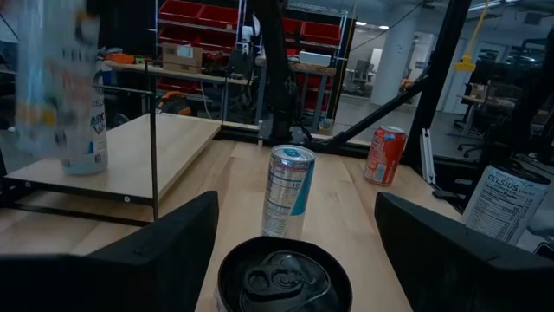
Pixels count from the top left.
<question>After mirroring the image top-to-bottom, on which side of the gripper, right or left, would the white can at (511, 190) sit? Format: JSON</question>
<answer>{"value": "right"}</answer>
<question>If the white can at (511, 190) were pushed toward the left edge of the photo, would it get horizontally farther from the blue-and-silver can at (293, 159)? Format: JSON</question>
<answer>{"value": "no"}</answer>
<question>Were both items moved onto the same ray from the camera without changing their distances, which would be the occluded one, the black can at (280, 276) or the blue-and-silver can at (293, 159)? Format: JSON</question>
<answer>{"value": "the blue-and-silver can"}</answer>
